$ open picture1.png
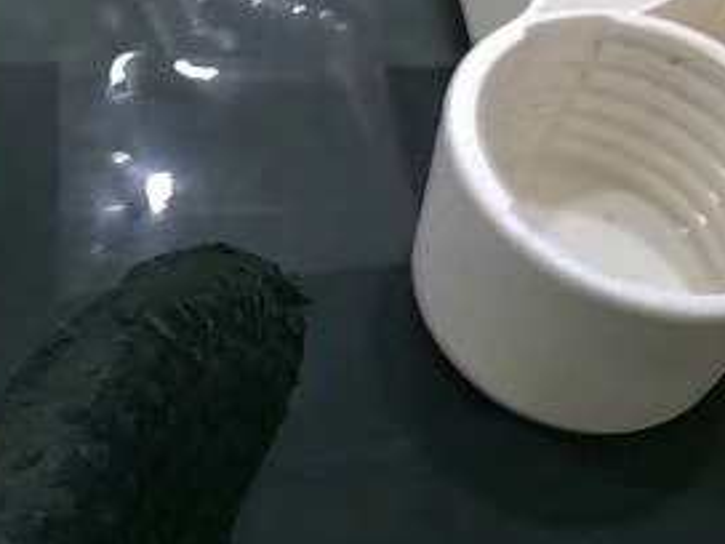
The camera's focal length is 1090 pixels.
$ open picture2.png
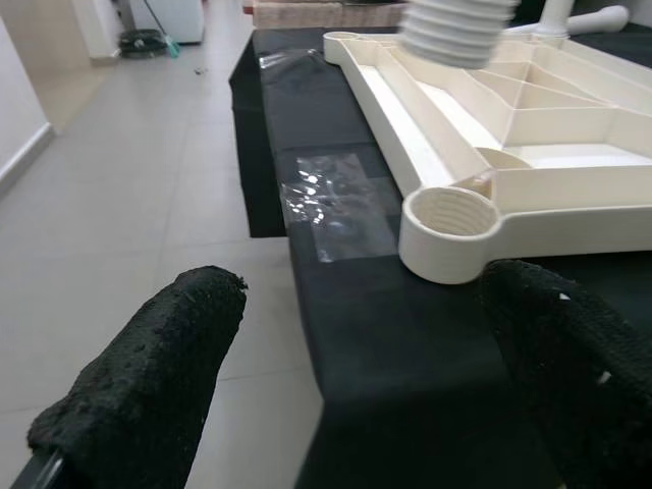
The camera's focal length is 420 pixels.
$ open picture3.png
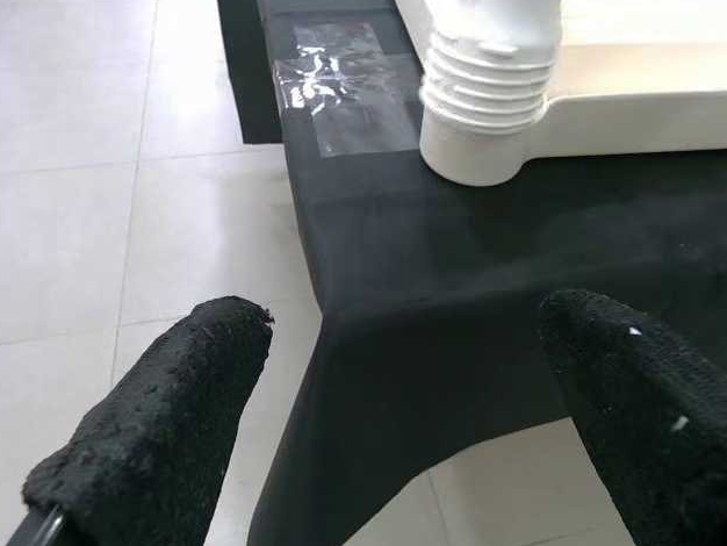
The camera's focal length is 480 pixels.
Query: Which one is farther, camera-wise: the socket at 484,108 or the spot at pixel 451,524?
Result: The spot at pixel 451,524.
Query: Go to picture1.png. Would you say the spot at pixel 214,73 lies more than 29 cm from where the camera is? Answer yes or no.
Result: No.
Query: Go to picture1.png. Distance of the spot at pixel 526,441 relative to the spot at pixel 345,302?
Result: 3.6 cm.
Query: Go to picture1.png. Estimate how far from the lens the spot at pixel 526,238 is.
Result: 13.3 cm.
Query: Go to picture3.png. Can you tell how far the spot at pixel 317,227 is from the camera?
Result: 21.4 cm.
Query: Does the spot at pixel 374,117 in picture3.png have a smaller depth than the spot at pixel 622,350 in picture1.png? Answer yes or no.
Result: No.
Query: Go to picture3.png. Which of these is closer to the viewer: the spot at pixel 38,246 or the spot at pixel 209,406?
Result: The spot at pixel 209,406.
